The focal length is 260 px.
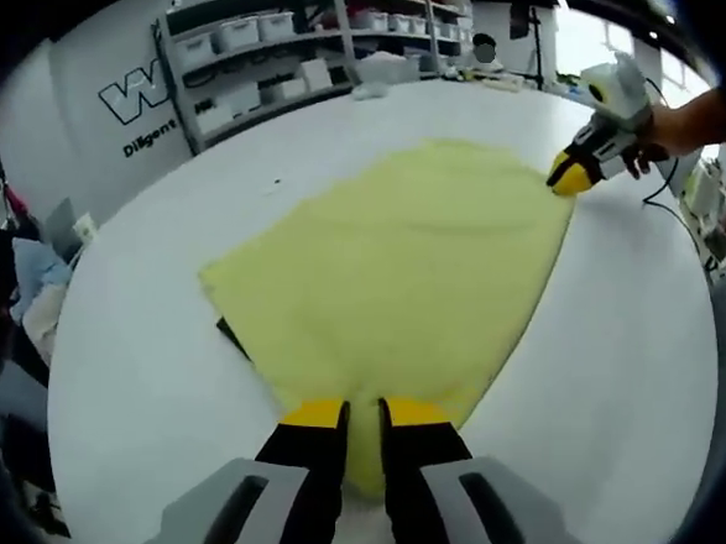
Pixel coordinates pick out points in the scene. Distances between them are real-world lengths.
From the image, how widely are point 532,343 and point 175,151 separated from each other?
8.481 feet

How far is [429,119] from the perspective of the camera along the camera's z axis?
1.558 feet

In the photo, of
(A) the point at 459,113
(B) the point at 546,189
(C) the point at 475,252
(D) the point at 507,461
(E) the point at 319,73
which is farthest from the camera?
(E) the point at 319,73

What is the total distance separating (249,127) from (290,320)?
8.111 feet

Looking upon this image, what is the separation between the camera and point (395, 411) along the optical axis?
9.6 centimetres

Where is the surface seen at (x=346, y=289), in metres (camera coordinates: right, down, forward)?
(-0.010, 0.012, 0.170)

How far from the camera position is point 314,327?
15.1cm

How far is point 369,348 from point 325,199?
17.5cm

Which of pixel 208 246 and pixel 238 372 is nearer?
pixel 238 372

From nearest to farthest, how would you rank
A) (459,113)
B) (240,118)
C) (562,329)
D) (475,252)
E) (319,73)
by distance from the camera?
1. (562,329)
2. (475,252)
3. (459,113)
4. (240,118)
5. (319,73)

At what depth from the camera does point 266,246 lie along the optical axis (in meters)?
0.223

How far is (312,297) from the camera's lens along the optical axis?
16.9cm

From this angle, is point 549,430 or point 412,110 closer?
point 549,430

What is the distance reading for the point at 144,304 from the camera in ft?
0.670

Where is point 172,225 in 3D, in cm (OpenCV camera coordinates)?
(-28.7, -7.3, 31.7)

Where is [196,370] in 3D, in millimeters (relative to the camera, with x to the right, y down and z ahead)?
(-117, 68, 147)

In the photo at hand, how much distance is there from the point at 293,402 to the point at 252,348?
0.049 metres

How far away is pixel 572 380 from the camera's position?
10.6 cm

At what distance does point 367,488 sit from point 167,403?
14.6cm

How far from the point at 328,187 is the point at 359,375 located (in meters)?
0.229

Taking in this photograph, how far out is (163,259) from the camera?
0.256 metres

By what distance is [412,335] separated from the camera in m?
0.140

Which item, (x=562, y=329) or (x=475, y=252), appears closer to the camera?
(x=562, y=329)
